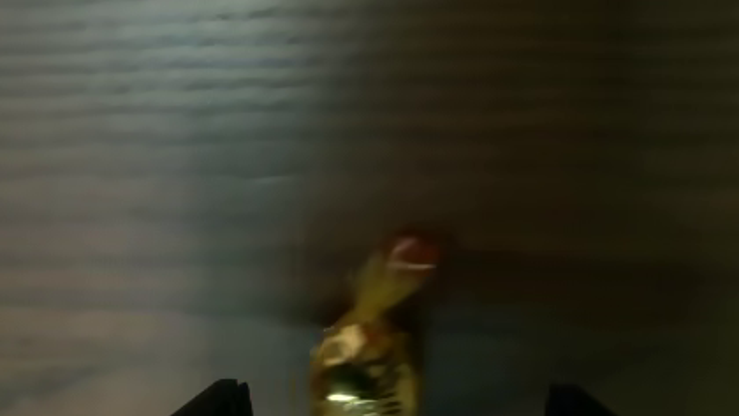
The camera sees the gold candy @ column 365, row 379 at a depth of ten centimetres.
